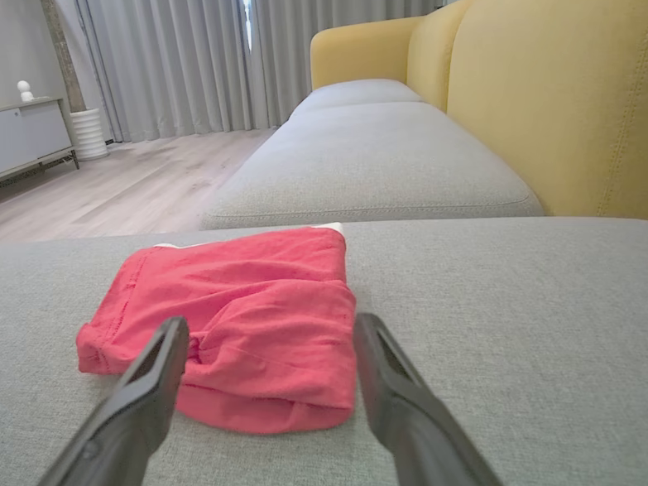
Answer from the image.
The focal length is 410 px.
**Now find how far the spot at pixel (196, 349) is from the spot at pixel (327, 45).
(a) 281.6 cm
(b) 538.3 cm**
(a)

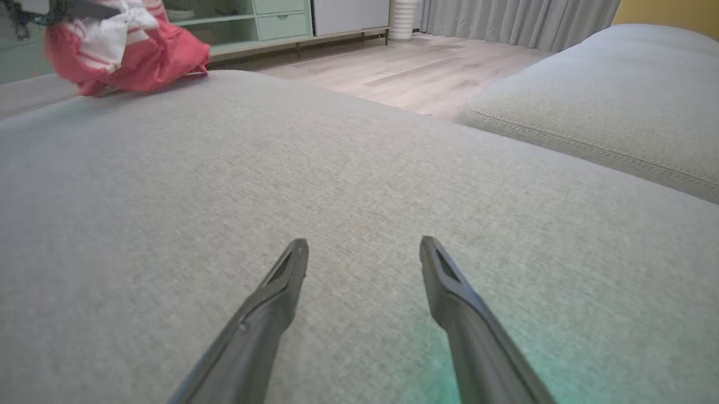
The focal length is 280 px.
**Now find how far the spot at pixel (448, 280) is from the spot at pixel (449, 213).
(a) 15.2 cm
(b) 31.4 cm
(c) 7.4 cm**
(c)

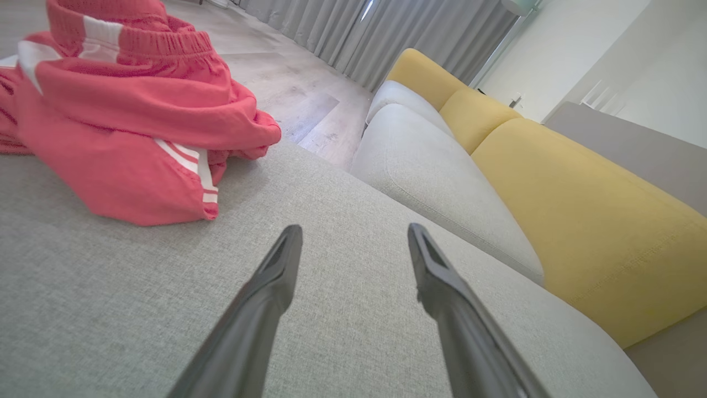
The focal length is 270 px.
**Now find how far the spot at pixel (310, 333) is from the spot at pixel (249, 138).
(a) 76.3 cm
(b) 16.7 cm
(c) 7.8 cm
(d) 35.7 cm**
(b)

